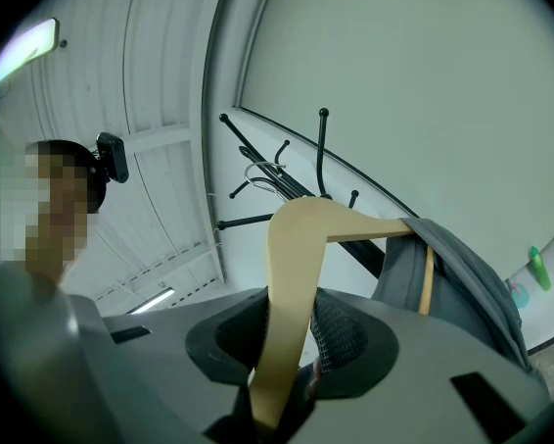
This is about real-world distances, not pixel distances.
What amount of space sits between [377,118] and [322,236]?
0.66 meters

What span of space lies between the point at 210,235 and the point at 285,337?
93.31 inches

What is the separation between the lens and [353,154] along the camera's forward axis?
0.58 meters

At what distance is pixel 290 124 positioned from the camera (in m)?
0.77

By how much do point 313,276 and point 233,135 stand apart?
1119mm

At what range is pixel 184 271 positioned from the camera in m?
2.65

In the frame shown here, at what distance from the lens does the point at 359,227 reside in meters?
0.12

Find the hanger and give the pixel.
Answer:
(295, 258)

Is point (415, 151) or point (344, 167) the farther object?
point (344, 167)

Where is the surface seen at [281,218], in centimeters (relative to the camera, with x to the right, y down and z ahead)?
(0.3, -0.3, 11.7)

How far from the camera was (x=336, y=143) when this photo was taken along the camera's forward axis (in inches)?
24.62

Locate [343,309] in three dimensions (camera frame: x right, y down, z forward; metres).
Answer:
(0.034, 0.046, 0.067)

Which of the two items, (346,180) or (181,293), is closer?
(346,180)

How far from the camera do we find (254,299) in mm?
88

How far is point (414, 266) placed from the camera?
12.5 centimetres

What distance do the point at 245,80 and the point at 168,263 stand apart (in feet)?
8.81

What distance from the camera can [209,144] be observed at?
1.28m

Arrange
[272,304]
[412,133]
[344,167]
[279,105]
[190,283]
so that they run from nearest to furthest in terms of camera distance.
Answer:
[272,304] < [412,133] < [344,167] < [279,105] < [190,283]

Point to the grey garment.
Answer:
(455, 278)
